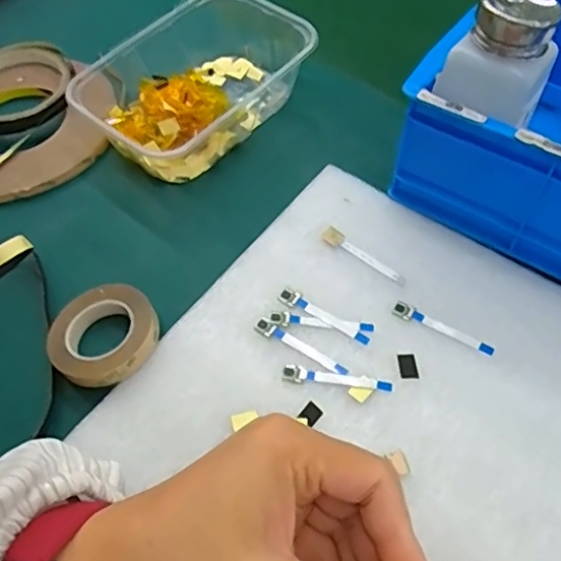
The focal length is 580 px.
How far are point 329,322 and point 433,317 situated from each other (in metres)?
0.06

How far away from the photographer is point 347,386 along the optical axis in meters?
0.32

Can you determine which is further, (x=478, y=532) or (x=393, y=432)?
(x=393, y=432)

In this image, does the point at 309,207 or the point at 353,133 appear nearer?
the point at 309,207

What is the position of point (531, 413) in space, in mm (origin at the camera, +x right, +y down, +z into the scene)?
(133, 70, 308)

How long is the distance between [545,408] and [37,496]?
251 mm

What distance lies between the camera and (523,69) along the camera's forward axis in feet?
0.99

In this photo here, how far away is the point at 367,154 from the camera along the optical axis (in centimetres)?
41.9

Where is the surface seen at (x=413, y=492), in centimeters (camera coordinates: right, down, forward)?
(6.5, 10.4, 28.3)

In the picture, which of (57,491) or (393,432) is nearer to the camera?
(57,491)

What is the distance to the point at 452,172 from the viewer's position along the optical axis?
34.8cm

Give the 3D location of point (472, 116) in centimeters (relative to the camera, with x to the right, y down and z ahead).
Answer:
(10.3, -8.9, 31.3)

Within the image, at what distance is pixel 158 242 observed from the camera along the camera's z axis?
1.299 feet

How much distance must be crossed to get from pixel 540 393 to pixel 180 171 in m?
0.27

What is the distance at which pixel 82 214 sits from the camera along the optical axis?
0.41 meters

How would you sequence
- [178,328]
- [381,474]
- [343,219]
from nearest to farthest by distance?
1. [381,474]
2. [178,328]
3. [343,219]

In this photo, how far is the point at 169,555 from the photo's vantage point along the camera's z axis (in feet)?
0.65

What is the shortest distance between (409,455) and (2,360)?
26.4 cm

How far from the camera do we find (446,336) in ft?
1.09

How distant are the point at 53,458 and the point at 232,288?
153mm

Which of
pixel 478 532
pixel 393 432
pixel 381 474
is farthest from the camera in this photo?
pixel 393 432

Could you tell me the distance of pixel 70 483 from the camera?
9.22 inches

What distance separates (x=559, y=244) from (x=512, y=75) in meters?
0.10
